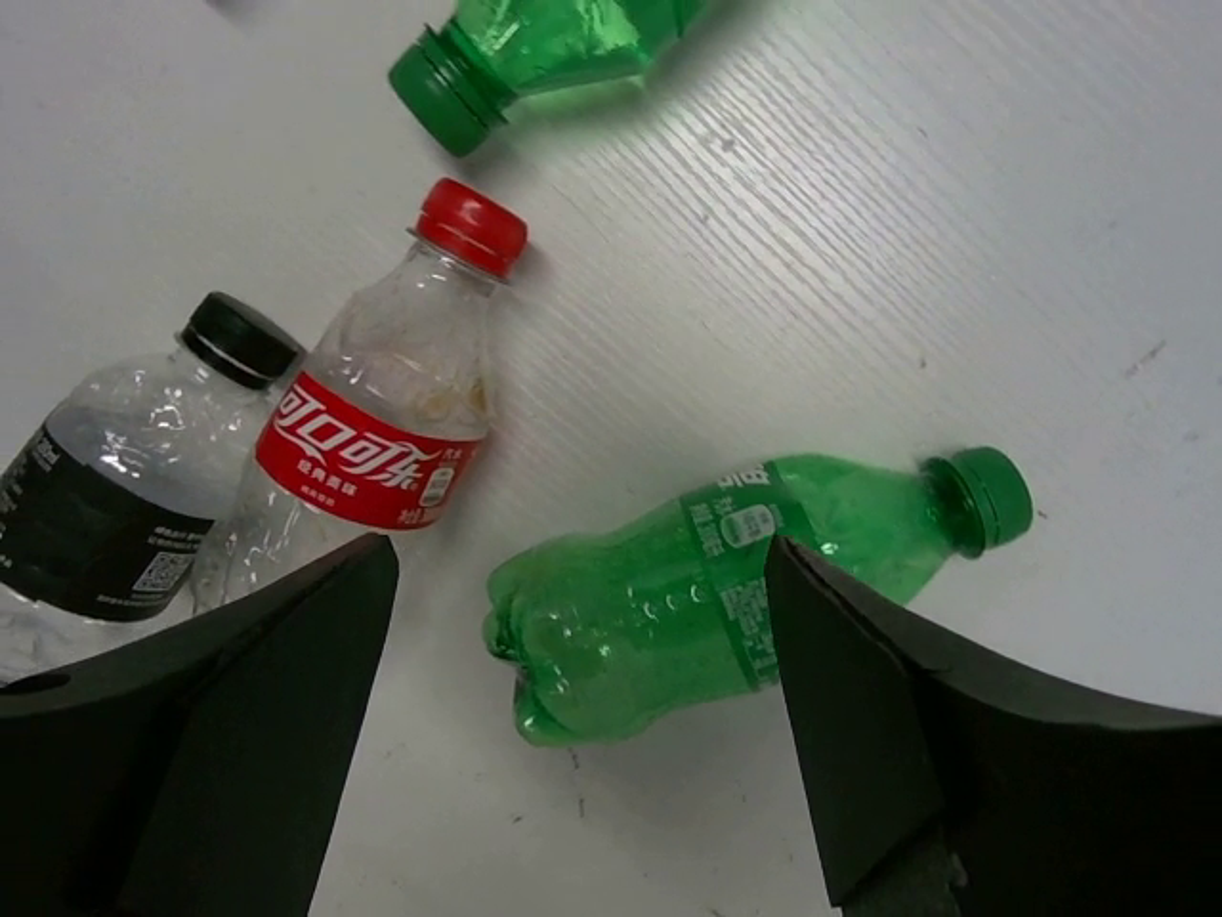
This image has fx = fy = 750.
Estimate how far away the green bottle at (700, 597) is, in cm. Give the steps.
Real span ≈ 15.4 cm
Endpoints: (518, 664), (1023, 481)
Apparent span = sqrt((1023 - 518)^2 + (664 - 481)^2) = 537 px
Depth = focal length * real span / apparent span = 750 * 15.4 / 537 = 21.5 cm
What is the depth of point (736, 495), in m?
0.212
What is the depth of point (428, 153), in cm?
24.2
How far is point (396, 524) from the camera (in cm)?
21.6
